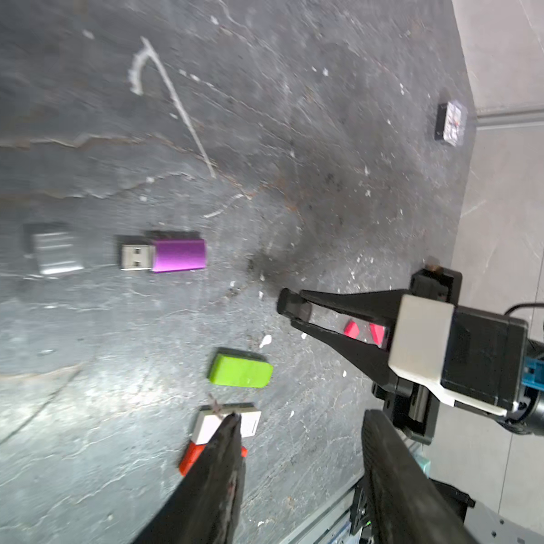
Determine how far the end effector tips are from the usb drive at (165,255). No need to be exact. -> approx. 11 centimetres
